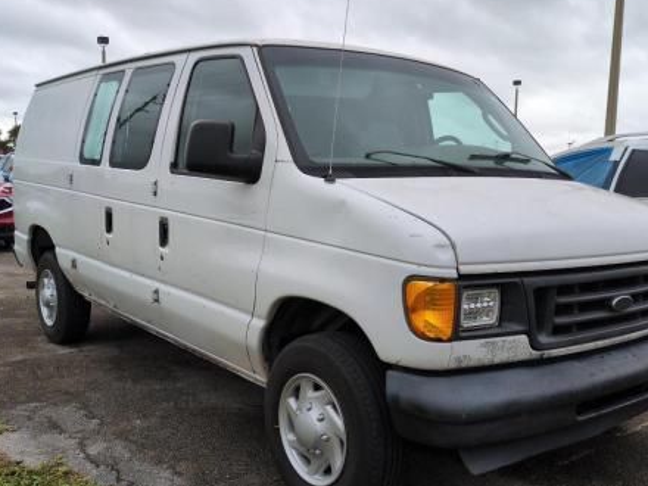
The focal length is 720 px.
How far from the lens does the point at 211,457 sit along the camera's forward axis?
3.70 m

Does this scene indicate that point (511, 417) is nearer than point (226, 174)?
Yes

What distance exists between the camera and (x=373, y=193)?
2863 millimetres

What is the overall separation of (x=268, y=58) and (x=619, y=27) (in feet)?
31.1

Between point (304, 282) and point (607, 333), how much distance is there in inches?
50.3

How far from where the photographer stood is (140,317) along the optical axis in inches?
176

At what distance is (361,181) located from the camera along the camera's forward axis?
3004 mm

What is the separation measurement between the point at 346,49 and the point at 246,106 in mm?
701

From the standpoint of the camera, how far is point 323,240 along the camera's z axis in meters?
2.95

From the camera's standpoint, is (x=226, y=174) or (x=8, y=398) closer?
(x=226, y=174)

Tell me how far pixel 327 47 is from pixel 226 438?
2.19 m

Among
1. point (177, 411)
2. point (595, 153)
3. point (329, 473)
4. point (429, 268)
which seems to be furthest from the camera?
point (595, 153)

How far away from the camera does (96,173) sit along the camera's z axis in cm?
486

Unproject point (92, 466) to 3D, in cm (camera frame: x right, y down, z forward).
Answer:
(-115, 111, 355)

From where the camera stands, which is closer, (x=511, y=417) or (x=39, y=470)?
(x=511, y=417)

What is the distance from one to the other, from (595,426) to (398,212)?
4.03 ft

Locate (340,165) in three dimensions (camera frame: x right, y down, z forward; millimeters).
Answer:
(76, -342, 3182)

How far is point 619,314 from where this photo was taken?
298 cm

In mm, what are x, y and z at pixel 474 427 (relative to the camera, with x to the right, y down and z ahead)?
(539, 660, 2526)

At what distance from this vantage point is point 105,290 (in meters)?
4.81

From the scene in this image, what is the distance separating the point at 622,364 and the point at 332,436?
1238mm

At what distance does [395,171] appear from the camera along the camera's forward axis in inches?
127

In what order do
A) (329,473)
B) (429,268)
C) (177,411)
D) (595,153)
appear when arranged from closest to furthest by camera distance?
(429,268) → (329,473) → (177,411) → (595,153)
